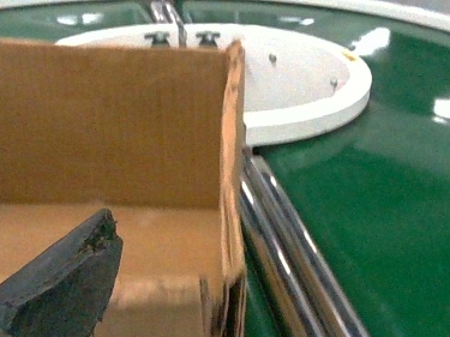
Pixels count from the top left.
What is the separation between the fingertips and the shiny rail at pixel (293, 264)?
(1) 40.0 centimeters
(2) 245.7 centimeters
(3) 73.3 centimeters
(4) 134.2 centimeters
(1) 40.0 centimeters
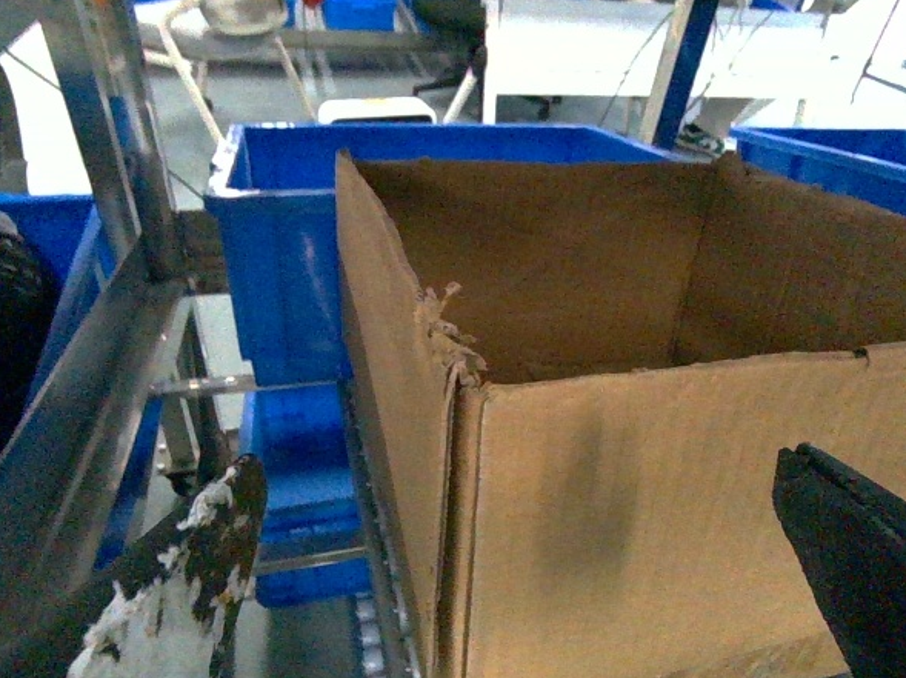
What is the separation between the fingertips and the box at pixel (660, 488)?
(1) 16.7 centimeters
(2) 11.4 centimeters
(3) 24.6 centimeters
(2) 11.4 centimeters
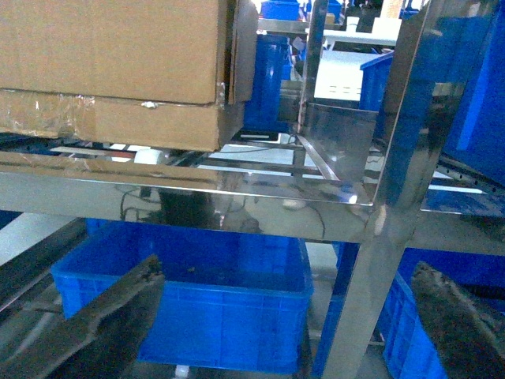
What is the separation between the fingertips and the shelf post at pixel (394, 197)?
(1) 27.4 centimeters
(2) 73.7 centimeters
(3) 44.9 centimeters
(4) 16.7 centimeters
(4) 16.7 centimeters
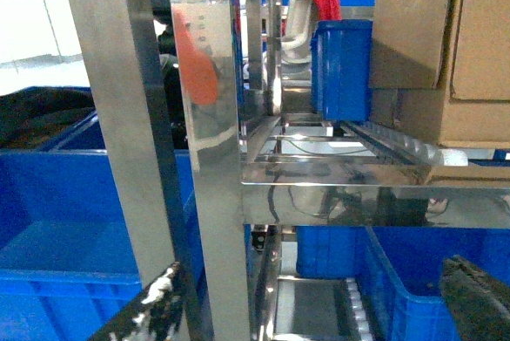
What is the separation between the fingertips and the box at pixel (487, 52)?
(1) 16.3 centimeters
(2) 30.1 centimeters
(2) 30.1 centimeters
